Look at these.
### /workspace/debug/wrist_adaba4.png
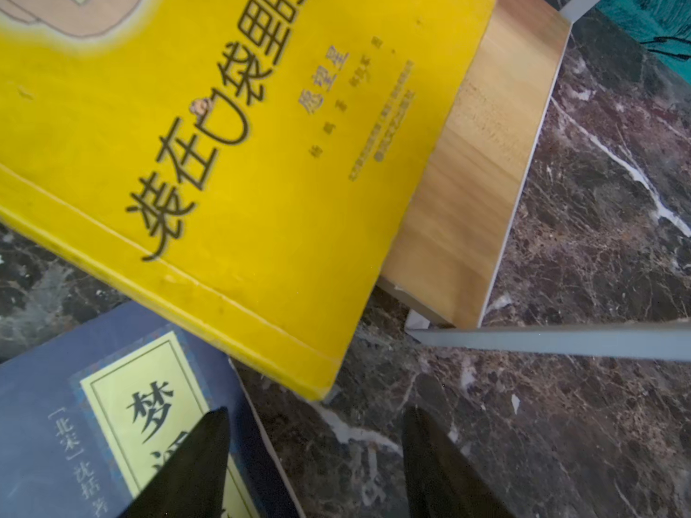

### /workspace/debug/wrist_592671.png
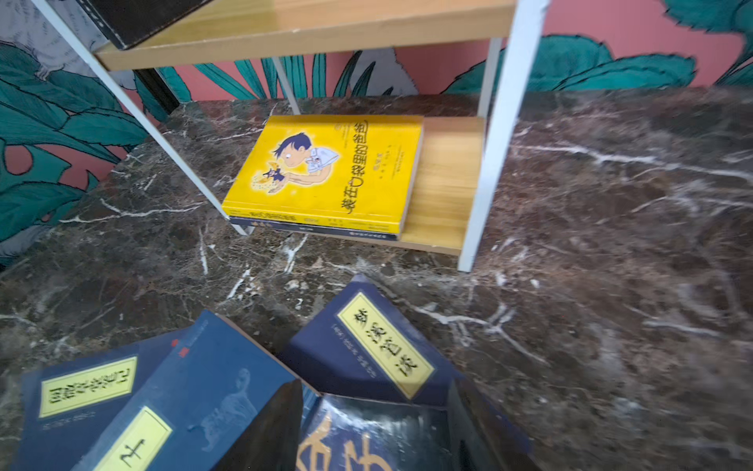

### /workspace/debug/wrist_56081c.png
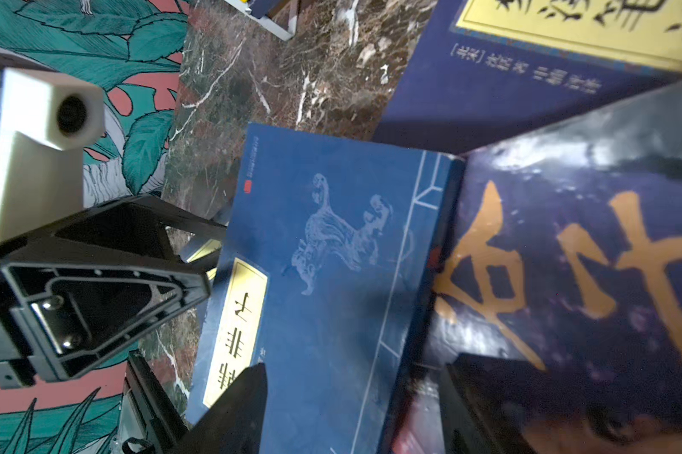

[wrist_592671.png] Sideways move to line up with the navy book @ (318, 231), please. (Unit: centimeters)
Left 5.6 cm

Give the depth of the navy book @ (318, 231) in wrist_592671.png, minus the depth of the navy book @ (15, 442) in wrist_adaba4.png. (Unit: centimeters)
19.2 cm

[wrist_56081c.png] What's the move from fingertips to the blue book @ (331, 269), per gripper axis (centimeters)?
Left 0.7 cm; up 1.2 cm; forward 3.9 cm

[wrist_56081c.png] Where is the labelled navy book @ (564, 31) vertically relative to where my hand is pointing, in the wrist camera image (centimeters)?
Up 9.6 cm

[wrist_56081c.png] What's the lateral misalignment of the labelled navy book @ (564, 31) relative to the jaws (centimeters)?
Right 7.5 cm

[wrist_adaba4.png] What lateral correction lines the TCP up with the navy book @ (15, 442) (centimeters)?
Left 8.7 cm

